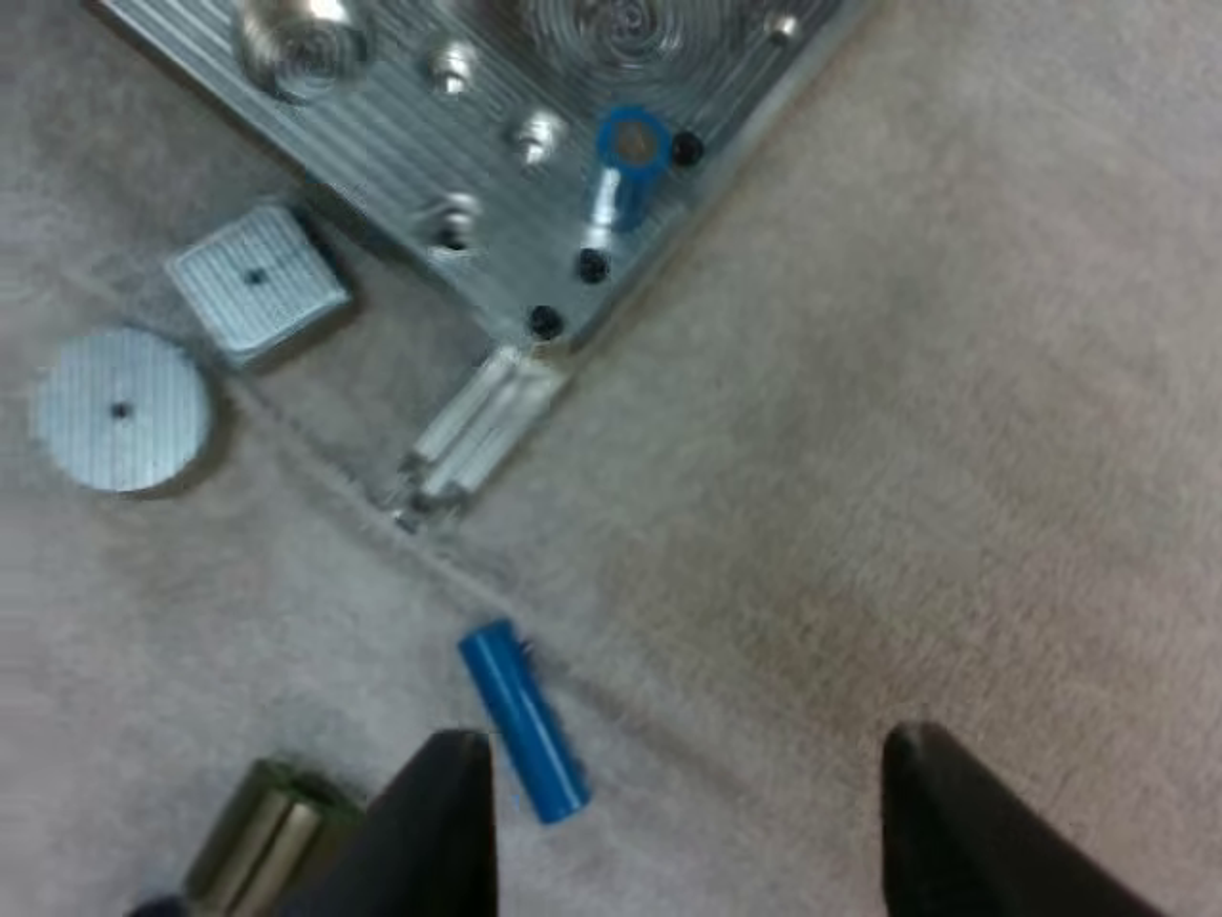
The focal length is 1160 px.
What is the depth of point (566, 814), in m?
0.367
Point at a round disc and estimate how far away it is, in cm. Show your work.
Position in the image: (121, 419)
Opposite edges: (63, 351), (183, 471)
Span in the image = √((183 − 63)² + (471 − 351)²) = 170 px
Physical span ≈ 5.0 cm
Depth = focal length × physical span / span in the image = 1160 × 5.0 / 170 = 34.1 cm
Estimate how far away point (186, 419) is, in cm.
34.9
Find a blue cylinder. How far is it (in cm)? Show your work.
Position in the image: (541, 755)
Opposite edges: (481, 629), (570, 814)
Span in the image = √((570 − 481)² + (814 − 629)²) = 205 px
Physical span ≈ 6.4 cm
Depth = focal length × physical span / span in the image = 1160 × 6.4 / 205 = 36.2 cm
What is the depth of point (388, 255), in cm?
35.0
